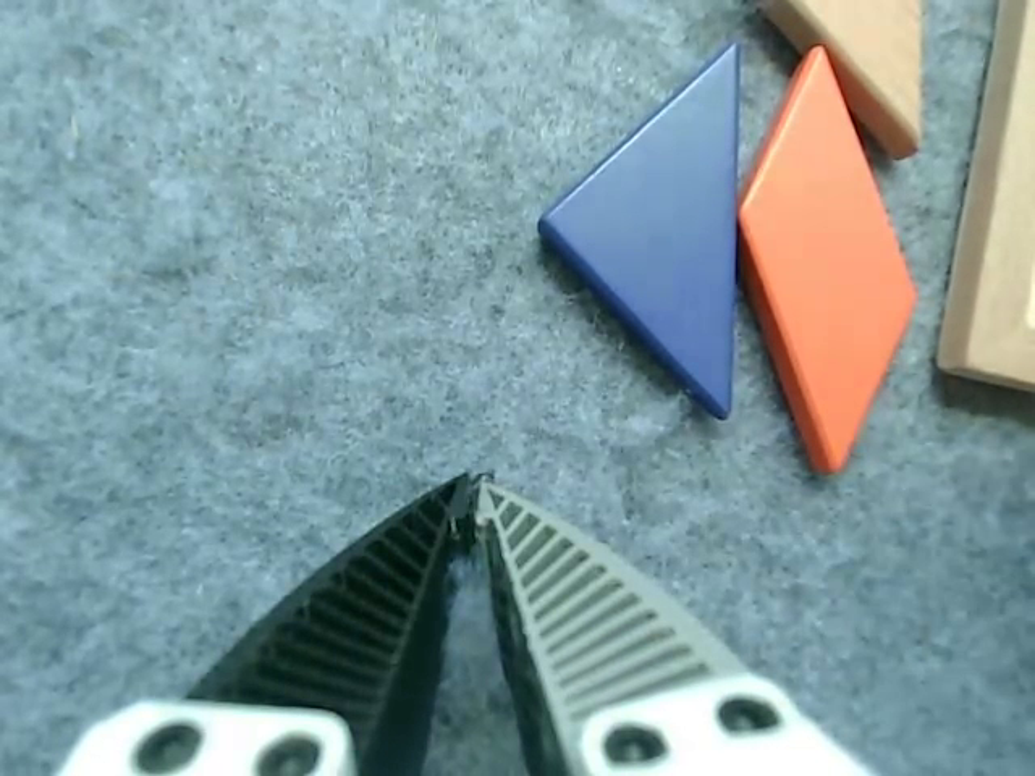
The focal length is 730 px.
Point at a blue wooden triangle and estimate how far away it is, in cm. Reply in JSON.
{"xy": [662, 243], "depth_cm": 12.5}
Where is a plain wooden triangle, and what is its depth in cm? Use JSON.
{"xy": [866, 55], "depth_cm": 12.7}
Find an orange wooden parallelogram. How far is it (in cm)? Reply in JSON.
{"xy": [825, 267], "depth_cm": 12.7}
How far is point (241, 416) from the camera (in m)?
0.130
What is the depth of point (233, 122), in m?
0.131
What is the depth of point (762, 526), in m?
0.133
